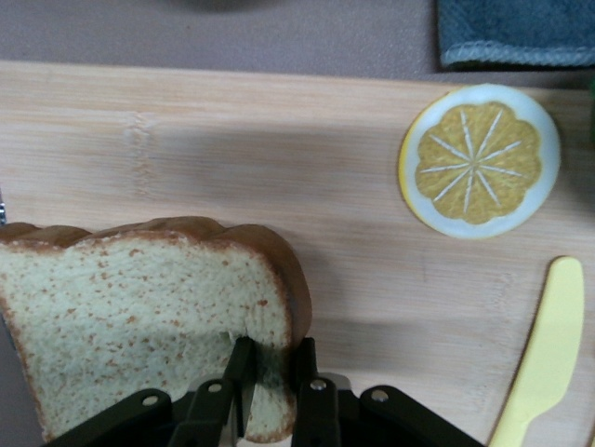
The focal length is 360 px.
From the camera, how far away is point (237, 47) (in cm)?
14.1

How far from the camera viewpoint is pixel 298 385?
0.12m

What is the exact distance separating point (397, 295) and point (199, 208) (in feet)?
0.31

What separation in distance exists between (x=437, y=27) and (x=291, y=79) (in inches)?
2.30

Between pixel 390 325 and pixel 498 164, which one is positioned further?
pixel 390 325

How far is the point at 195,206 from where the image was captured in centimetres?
15.6

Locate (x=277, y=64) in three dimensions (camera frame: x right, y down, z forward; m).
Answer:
(-0.009, -0.063, 0.142)

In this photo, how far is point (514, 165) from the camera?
13.5 centimetres

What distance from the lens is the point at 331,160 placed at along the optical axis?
145mm

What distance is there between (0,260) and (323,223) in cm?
13.6

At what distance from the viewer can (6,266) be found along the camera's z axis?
0.493 feet

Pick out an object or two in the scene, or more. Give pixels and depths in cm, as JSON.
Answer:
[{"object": "slice", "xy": [130, 307], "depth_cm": 15.2}]

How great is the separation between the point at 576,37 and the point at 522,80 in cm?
2.1

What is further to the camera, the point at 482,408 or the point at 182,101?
the point at 482,408

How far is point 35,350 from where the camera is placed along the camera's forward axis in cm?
16.2

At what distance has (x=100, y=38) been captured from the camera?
14.5cm

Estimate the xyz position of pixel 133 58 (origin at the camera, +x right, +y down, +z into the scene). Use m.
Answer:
(-0.068, -0.068, 0.146)
